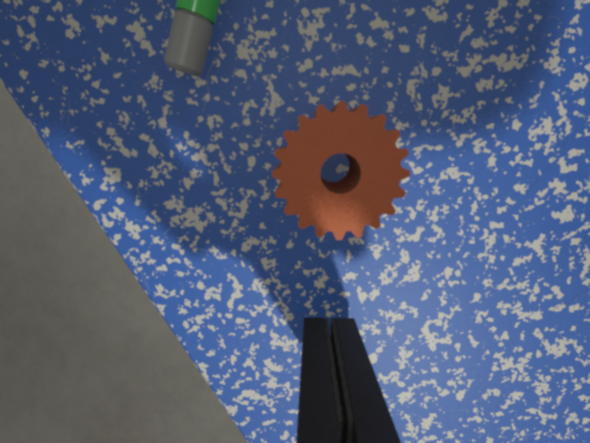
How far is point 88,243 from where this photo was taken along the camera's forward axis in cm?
107.2

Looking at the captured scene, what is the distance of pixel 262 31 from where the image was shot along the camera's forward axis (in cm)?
9.8

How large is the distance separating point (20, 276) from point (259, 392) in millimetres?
1291

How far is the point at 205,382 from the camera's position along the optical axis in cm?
117.5

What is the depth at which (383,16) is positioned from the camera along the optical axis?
0.316ft

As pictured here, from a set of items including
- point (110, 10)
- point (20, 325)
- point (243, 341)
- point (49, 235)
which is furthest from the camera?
point (20, 325)

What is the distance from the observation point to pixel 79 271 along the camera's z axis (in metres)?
1.09

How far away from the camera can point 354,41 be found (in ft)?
0.32

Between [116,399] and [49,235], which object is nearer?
[49,235]

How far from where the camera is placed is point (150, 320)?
1.13 m

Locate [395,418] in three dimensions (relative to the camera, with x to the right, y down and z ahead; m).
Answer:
(0.036, 0.069, 0.126)

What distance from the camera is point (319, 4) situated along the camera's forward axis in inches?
3.78

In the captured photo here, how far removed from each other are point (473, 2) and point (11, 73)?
5.10 inches

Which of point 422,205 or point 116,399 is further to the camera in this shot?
point 116,399

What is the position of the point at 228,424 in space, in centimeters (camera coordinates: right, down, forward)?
(-22.7, 68.6, 121.1)

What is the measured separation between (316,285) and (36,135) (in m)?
1.18

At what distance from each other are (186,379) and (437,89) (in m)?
1.27
